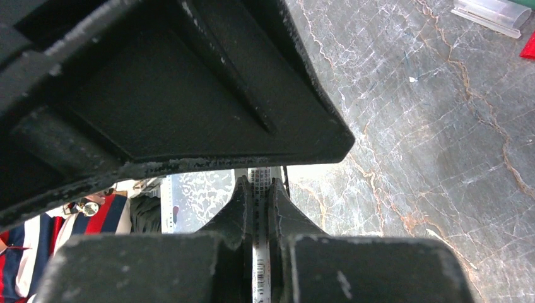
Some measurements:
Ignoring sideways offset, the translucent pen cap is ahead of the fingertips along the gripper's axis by 81 millimetres.
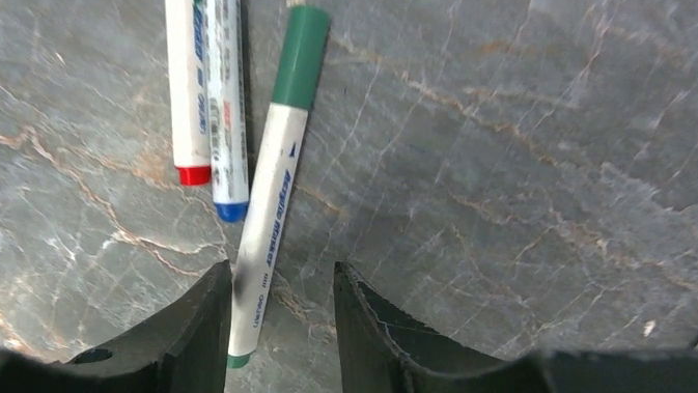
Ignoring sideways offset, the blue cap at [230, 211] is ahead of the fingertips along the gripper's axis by 14 millimetres.
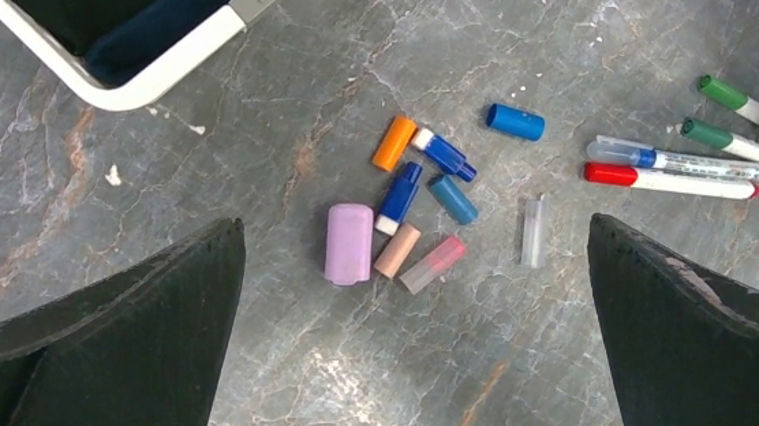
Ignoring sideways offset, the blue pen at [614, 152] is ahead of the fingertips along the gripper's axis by 149 millimetres.
